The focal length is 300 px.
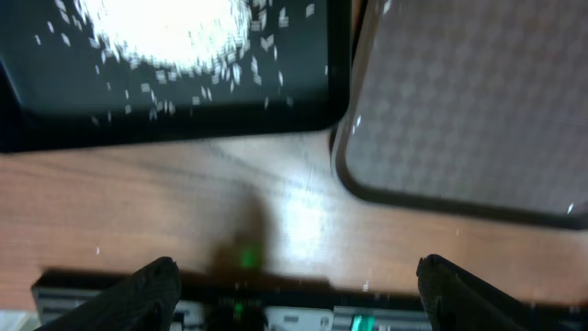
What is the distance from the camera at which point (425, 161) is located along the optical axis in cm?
27.0

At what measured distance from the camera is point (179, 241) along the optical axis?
29.8 centimetres

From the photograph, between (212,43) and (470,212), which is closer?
(212,43)

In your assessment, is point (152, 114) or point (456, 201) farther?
point (456, 201)

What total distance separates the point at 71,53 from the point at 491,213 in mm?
391

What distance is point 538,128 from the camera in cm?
26.2

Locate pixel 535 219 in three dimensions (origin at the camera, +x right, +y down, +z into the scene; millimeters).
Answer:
(240, 53, 297)

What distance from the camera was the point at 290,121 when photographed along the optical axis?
0.242 m

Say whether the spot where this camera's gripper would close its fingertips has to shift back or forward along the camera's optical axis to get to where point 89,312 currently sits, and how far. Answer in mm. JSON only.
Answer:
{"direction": "back", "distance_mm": 35}

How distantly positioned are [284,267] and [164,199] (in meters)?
0.139

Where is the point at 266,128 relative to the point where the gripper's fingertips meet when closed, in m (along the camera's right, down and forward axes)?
(-0.022, -0.063, 0.140)

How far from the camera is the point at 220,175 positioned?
0.891 ft

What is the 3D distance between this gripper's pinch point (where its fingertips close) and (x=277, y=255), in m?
0.224

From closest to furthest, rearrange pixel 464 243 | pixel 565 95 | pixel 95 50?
pixel 95 50, pixel 565 95, pixel 464 243

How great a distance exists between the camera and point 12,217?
0.279 meters

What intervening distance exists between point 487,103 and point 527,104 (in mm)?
36

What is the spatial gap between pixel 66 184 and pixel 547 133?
1.430ft

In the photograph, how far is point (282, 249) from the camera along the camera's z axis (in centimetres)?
30.8

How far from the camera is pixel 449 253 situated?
0.317 metres

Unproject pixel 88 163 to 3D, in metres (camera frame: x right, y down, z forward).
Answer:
(-0.184, -0.003, 0.261)

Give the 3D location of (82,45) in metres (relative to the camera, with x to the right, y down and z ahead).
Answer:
(-0.160, -0.090, 0.221)

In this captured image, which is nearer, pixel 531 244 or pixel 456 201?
pixel 456 201

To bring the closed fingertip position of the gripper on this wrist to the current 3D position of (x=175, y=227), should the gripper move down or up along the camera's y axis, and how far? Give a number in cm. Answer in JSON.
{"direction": "down", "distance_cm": 2.6}

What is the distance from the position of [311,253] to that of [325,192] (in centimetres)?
7.2

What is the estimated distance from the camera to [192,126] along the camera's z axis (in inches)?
9.59

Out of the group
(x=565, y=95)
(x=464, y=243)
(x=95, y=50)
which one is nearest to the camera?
(x=95, y=50)

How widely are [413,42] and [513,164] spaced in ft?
0.499
